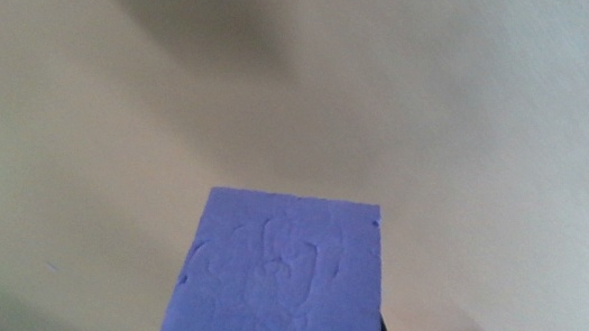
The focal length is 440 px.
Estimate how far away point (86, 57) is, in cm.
25.0
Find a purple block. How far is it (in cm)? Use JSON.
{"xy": [276, 294], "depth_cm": 12.0}
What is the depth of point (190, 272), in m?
0.13
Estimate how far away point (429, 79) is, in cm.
23.2
